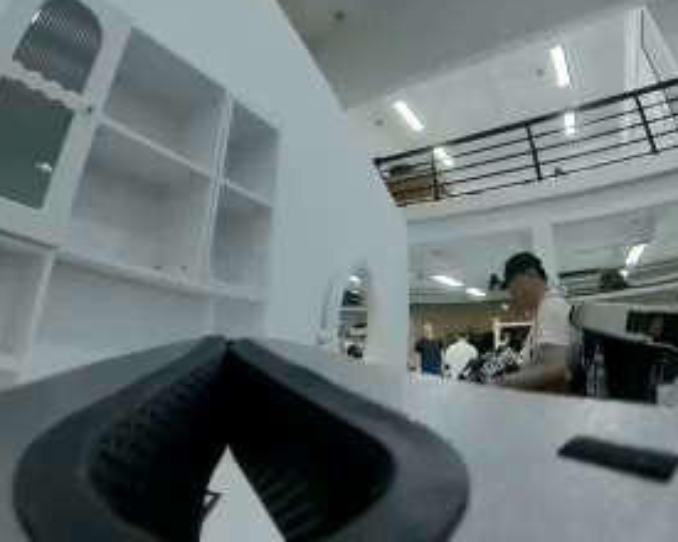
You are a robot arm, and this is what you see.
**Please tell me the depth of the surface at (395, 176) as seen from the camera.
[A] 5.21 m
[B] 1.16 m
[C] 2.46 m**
[A] 5.21 m

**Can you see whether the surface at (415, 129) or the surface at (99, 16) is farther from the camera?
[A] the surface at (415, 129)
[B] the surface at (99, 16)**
[A] the surface at (415, 129)

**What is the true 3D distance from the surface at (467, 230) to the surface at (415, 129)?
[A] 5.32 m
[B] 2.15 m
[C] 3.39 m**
[B] 2.15 m

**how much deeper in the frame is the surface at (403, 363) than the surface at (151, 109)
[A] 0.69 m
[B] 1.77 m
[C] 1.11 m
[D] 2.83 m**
[B] 1.77 m

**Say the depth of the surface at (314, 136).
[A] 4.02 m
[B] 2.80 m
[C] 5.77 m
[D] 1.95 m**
[D] 1.95 m

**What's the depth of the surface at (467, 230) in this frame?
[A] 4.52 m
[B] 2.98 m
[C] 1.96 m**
[A] 4.52 m

